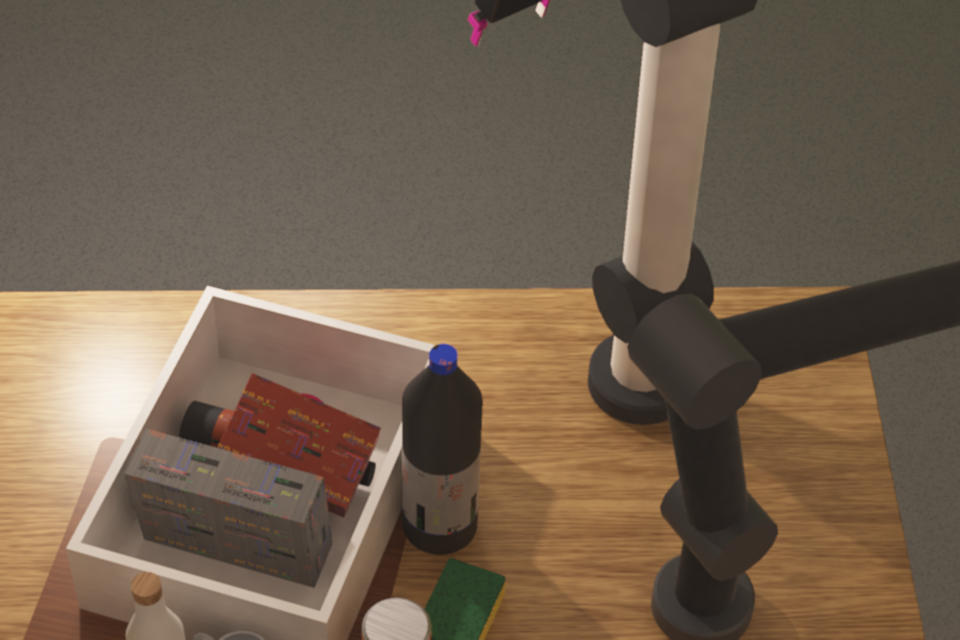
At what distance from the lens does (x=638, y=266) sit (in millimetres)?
2331

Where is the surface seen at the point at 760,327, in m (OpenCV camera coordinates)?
(0.267, 0.007, 1.947)

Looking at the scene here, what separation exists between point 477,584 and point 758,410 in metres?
0.449

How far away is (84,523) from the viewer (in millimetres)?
2238

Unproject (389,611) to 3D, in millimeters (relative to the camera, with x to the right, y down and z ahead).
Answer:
(-97, 312, 2186)

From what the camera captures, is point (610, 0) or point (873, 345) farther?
point (610, 0)

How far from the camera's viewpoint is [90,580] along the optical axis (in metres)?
2.252

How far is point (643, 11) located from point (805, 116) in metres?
1.757

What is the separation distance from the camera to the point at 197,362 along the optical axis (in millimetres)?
2465

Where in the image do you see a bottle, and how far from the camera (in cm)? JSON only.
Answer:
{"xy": [441, 455], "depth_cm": 222.1}

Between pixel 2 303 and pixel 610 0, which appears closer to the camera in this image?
pixel 2 303

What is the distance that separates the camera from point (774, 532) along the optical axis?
7.156ft

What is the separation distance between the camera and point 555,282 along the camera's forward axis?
3.474m

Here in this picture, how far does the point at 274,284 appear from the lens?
3454 millimetres

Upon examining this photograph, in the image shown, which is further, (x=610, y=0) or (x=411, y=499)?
(x=610, y=0)

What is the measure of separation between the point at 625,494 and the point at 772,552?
7.32 inches

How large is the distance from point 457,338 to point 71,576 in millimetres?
571

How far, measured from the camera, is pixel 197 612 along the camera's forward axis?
223.2 centimetres
